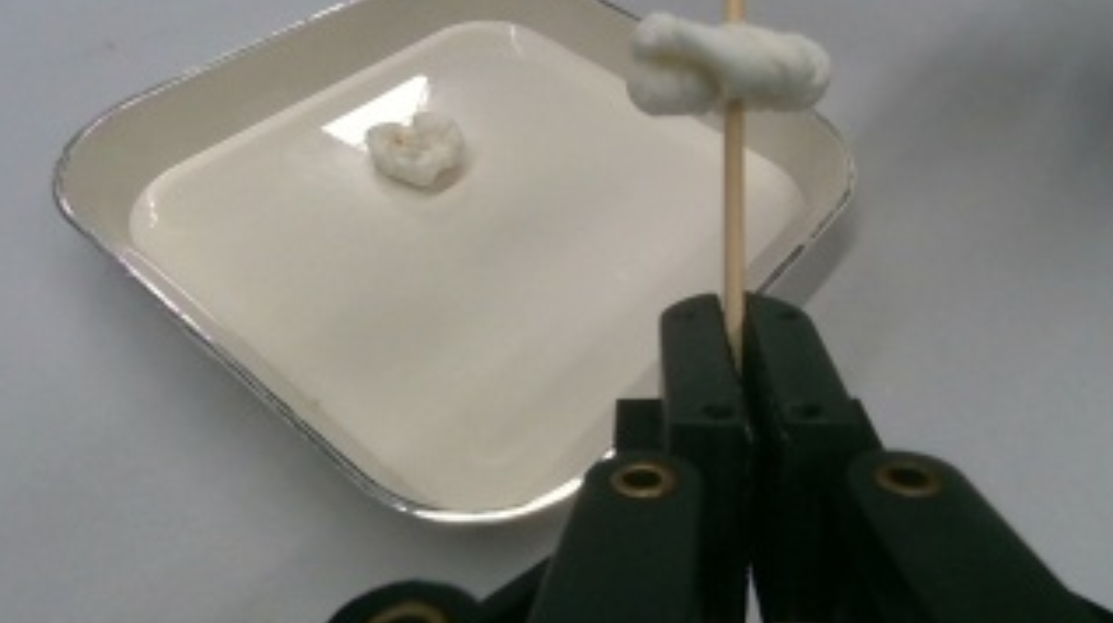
Would the shallow white tray at 432,320 take up more room on the table than the white marshmallow at 414,148?
a: yes
b: no
Answer: a
If an opening were sized for the white marshmallow at 414,148 but the shallow white tray at 432,320 needed to pass through, would it be too wide or too narrow?
a: too narrow
b: too wide
Answer: a
